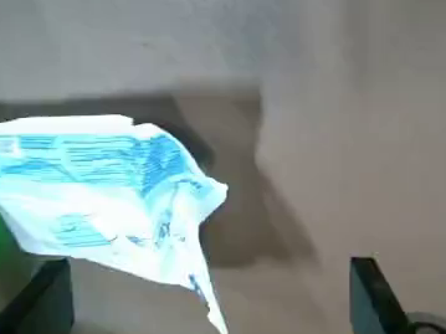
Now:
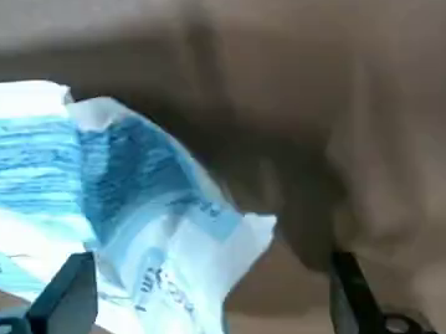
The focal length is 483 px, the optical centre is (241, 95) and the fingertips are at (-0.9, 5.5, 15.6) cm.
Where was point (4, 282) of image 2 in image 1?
[71, 239]
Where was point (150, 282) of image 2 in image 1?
[163, 232]
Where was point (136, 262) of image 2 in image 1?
[157, 218]
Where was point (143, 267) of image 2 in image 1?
[160, 222]
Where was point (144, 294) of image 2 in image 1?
[160, 239]
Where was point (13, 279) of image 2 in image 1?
[79, 235]
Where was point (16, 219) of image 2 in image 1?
[92, 190]
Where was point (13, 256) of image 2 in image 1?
[86, 215]
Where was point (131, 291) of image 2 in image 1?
[152, 235]
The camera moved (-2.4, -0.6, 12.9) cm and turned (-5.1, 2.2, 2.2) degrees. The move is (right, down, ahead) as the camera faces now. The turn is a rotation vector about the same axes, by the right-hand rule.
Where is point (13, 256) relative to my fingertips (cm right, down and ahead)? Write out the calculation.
Same point in image 1: (86, 215)
Lens distortion: small
Corrected for the turn = (86, 215) rotated by (5.1, -2.2, -2.2) degrees = (72, 178)
Parallax in y = 178 - 256 = -78 px
Pixels from centre = 178 - 95 = 83 px
Depth = (focal length · move down - pixels from centre · move ahead) / parallax = (483 · (-0.6) - 83 · 12.9) / (-78) = (-289.8 - 1070.7) / (-78) = -1360.5 / (-78) = 17.4 cm
Right of the camera = (x - centre x) · depth / focal length = (13 - 241) · 17.4 / 483 = -8.2 cm
Down from the camera = (y - centre y) · depth / focal length = (256 - 95) · 17.4 / 483 = 5.8 cm
From the fingertips = (right, down, depth) - fingertips = (-8.2, 5.8, 17.4) - (-0.9, 5.5, 15.6) = (-7.3, 0.3, 1.8) cm
Between the fingers? no
